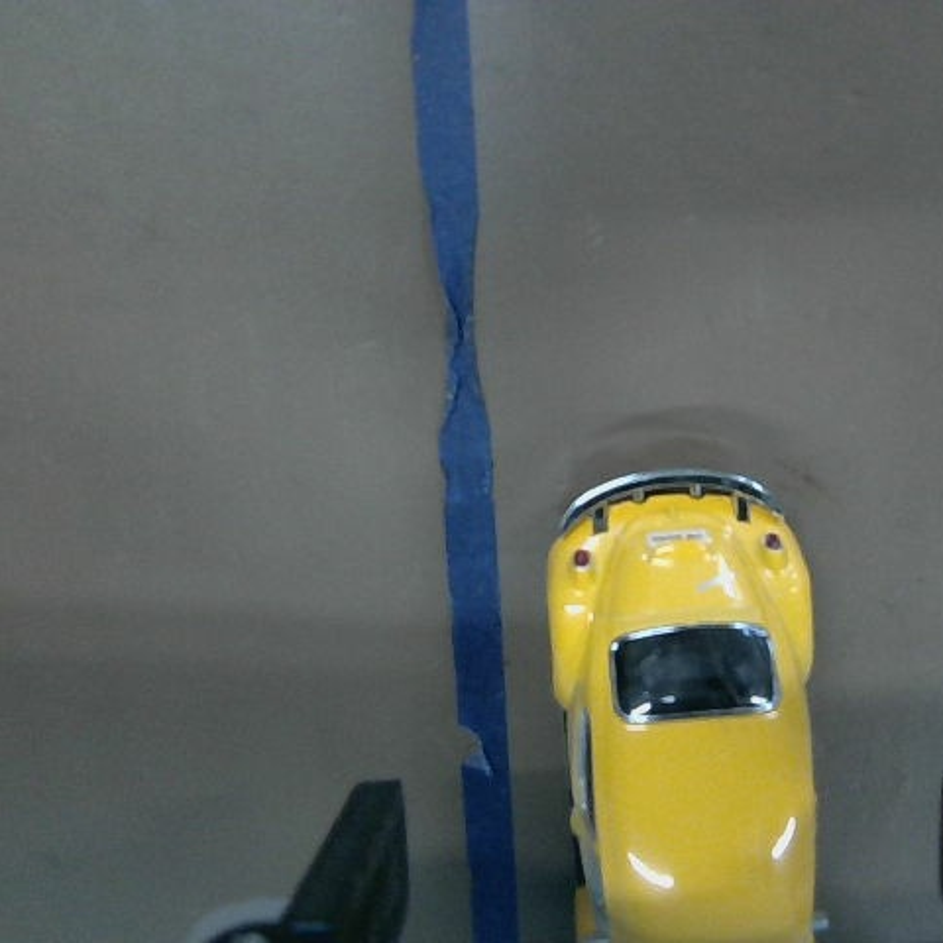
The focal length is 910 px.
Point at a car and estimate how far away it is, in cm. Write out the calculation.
Location: (680, 610)
Edges: (561, 708), (807, 705)
Span in the image = sqrt((807 - 561)**2 + (708 - 705)**2) = 246 px
True span ~ 4.2 cm
Distance = focal length * true span / span in the image = 910 * 4.2 / 246 = 15.5 cm
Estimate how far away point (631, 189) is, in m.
0.163
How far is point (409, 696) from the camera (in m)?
0.185
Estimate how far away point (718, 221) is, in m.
0.164
